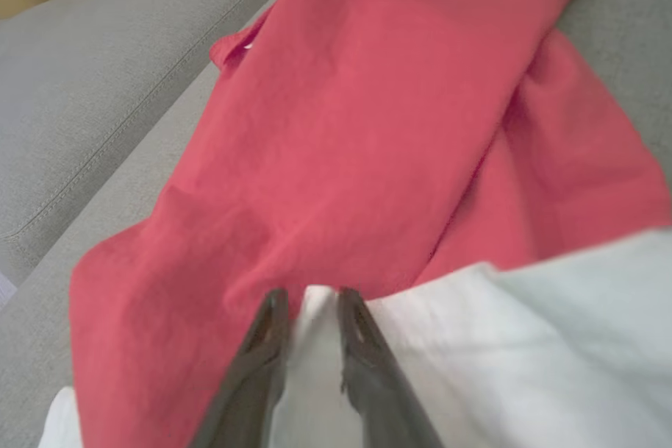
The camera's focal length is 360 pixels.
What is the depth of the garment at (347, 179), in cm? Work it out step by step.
Actual size ~ 17.2 cm
Endpoints: (71, 334), (575, 52)
Size in pixels = sqrt((575 - 71)**2 + (334 - 52)**2) = 578 px
Distance from the camera = focal length * actual size / size in pixels = 360 * 17.2 / 578 = 10.7 cm
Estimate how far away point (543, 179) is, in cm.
10.1
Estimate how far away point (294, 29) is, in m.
0.14
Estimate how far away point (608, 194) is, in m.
0.09
